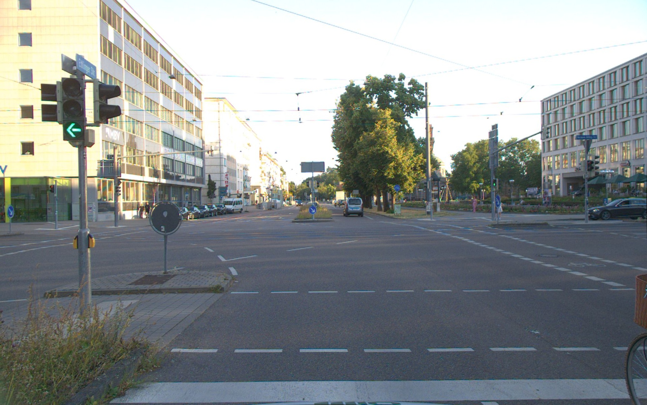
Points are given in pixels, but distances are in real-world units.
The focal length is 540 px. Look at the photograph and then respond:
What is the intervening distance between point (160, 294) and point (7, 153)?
51.3 m

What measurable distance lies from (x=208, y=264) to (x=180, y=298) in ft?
16.4

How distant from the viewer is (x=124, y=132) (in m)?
59.5

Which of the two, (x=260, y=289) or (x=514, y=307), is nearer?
(x=514, y=307)

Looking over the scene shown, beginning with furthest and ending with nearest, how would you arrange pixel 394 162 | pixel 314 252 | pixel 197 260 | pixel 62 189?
pixel 394 162 → pixel 62 189 → pixel 314 252 → pixel 197 260

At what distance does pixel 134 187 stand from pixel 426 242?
52146mm

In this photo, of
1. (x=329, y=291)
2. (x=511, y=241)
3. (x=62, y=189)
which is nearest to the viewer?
(x=329, y=291)

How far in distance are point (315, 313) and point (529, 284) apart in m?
4.99

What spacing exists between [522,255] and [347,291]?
25.1ft

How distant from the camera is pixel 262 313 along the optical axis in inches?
307

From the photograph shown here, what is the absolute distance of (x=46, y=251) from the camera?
19.0 m

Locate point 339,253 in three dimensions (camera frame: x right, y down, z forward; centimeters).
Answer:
(33, 154, 1636)

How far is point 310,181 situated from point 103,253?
1143 inches

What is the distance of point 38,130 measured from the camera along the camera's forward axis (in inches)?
2057

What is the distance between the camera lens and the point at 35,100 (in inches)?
2059

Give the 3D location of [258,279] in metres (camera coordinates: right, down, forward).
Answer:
(-1.45, 1.58, 11.21)

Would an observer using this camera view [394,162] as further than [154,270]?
Yes

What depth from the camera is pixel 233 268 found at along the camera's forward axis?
1313 cm

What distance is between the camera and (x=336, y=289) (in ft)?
33.1

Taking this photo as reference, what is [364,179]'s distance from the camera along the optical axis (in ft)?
245

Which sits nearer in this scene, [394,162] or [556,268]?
[556,268]

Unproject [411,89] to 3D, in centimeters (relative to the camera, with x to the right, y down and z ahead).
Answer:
(1026, -1299, 6771)

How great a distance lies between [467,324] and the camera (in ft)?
23.2
